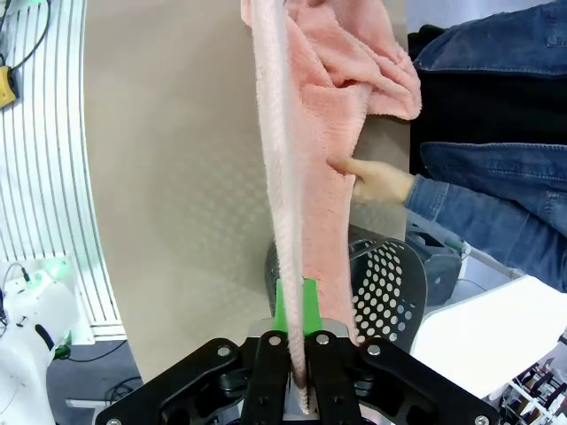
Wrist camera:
[INFO] est. distance the point at (368, 215) to the point at (502, 240) (cm): 27.5
[INFO] estimated 3D distance, the point at (138, 252) to the point at (191, 76) (cm): 31.3
[INFO] the point at (191, 76) z distance from camera (cm): 46.9
[INFO] the point at (138, 252) camera range (cm): 52.3
[INFO] the point at (141, 181) camera distance (cm): 49.4
[INFO] nearer of the point at (502, 240) and the point at (368, 215): point at (502, 240)
[INFO] the point at (253, 207) distance from lens (cm): 55.6
[INFO] distance camera to the point at (50, 229) (cm): 58.8
